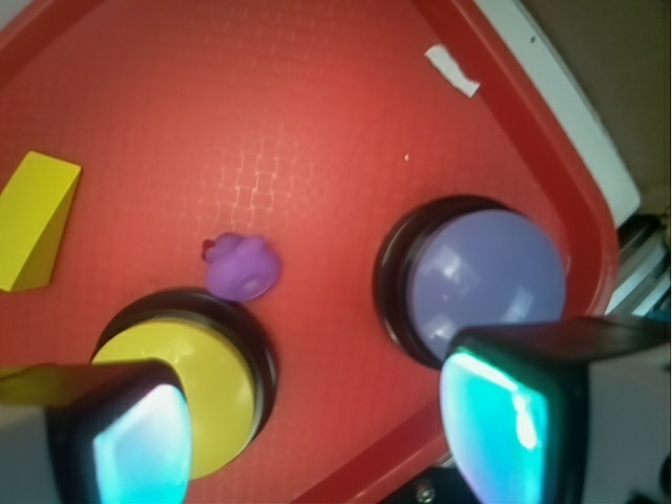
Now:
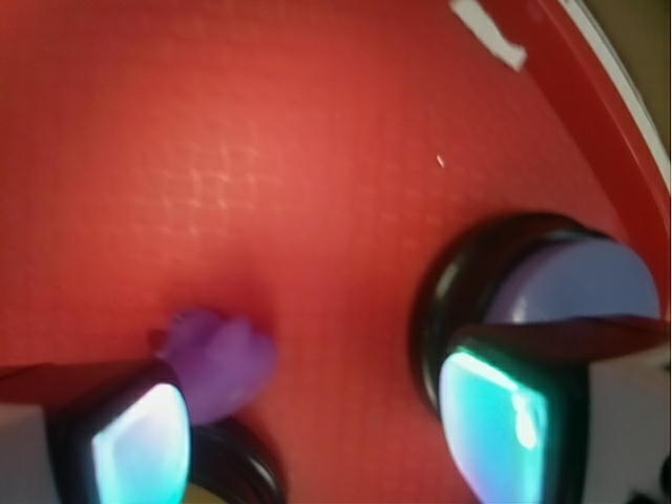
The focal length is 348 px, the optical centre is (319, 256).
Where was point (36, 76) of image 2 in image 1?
[153, 84]
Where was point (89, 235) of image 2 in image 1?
[175, 183]
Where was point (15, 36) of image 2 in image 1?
[140, 57]
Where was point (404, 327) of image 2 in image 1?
[371, 269]
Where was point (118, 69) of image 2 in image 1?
[203, 85]
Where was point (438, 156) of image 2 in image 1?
[406, 154]
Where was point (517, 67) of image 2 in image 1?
[472, 95]
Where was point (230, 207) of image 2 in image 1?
[262, 174]
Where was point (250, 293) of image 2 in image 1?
[268, 231]
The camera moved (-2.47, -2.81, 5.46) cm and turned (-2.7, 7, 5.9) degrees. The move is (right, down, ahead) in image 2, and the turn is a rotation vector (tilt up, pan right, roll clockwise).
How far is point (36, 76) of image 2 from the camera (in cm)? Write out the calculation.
In image 1: (153, 84)
Lens distortion: too large to triangulate
Estimated depth ~ 9.2 cm
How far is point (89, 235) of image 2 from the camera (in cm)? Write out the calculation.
In image 1: (175, 183)
Lens distortion: too large to triangulate
Estimated depth ~ 9.8 cm
